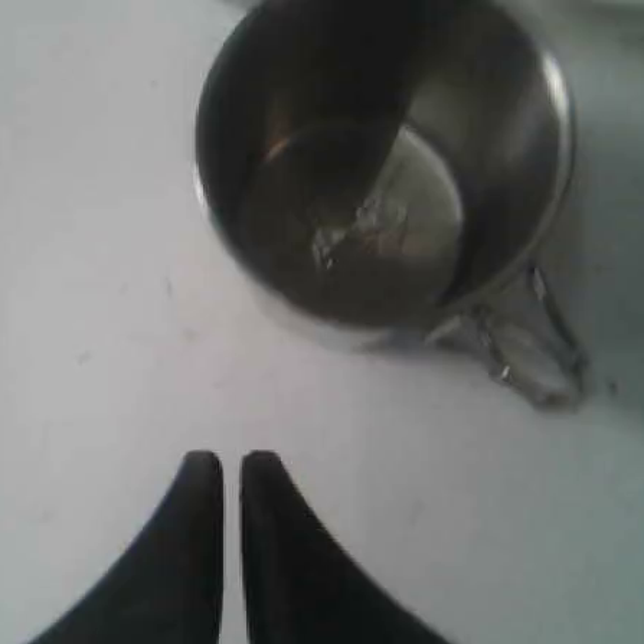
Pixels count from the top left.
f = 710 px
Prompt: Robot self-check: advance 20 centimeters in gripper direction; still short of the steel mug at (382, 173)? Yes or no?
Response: No

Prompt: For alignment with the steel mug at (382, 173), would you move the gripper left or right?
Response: right

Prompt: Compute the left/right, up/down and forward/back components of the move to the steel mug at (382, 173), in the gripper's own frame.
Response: 5.2 centimeters right, 3.2 centimeters up, 13.8 centimeters forward

